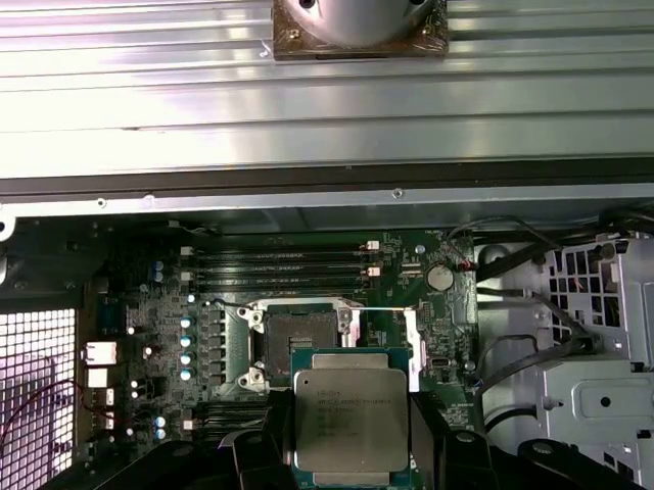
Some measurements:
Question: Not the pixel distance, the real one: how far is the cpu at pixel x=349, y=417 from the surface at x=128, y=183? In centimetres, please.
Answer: 14.2 centimetres

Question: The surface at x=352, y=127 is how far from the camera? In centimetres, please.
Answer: 36.8 centimetres

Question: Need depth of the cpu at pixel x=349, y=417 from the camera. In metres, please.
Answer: 0.153 metres

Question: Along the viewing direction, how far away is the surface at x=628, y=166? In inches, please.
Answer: 7.2 inches

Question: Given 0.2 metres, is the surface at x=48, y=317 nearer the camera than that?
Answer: no

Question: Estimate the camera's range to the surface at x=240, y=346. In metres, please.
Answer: 0.325 metres

